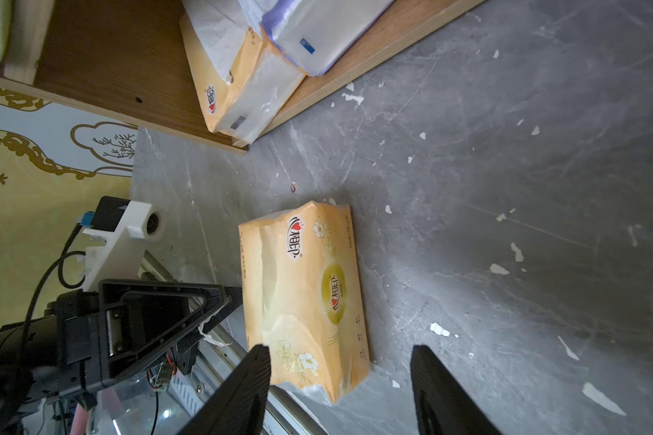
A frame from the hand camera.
[INFO] pre-approach TCP alignment for the lavender plastic-wrapped tissue pack at pixel column 313, row 29: left by 1.7 cm and up by 12.1 cm
[INFO] measured fingertip distance to the pale yellow pack at pixel column 301, row 286: 7.7 cm
[INFO] fingertip plane to the lavender plastic-wrapped tissue pack at pixel column 313, row 29: 13.6 cm
